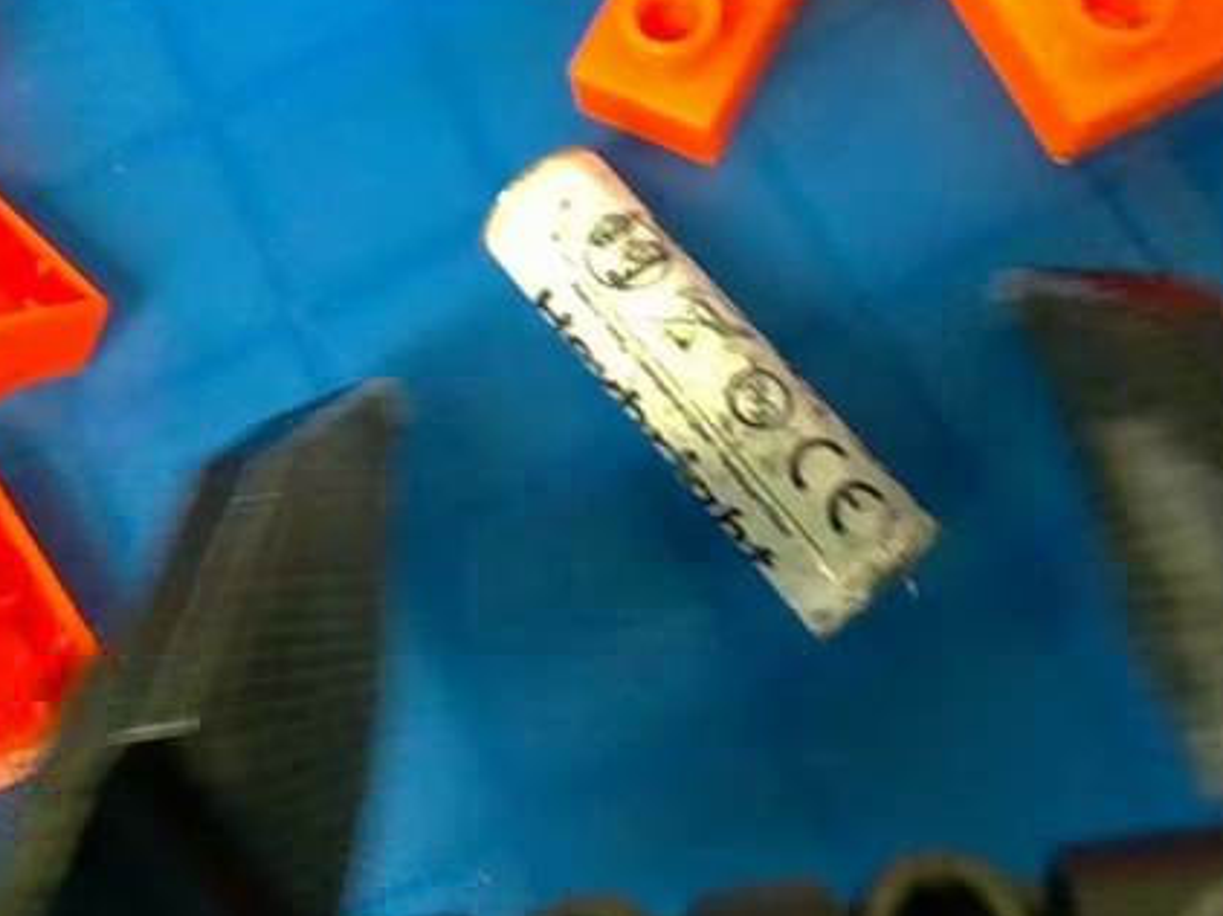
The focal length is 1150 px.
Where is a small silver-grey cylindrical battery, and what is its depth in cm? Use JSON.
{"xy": [749, 433], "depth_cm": 9.5}
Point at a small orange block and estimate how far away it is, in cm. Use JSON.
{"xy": [676, 47], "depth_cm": 10.4}
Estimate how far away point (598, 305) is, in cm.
9.9
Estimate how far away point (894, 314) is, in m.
0.108
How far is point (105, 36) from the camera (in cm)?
13.1
